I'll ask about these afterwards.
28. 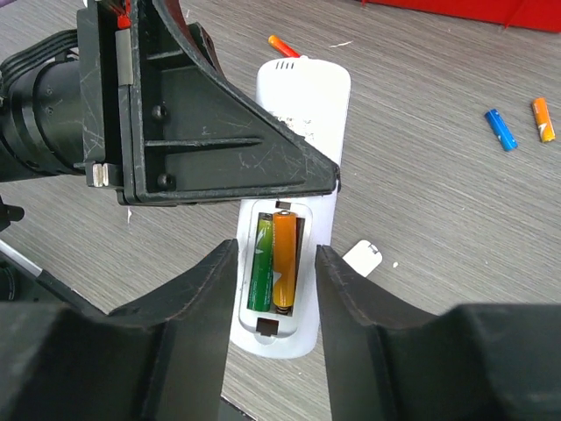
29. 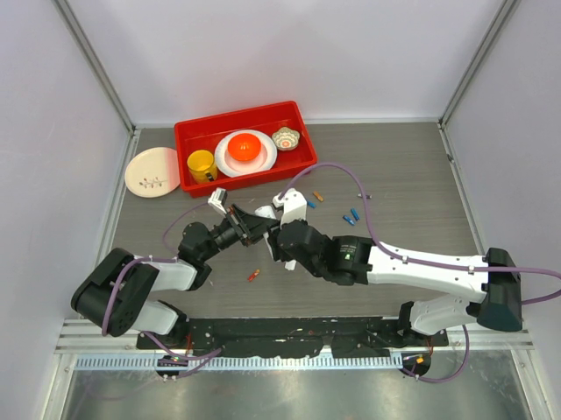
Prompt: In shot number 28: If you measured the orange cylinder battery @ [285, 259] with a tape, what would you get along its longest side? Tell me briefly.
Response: 43 millimetres end to end.

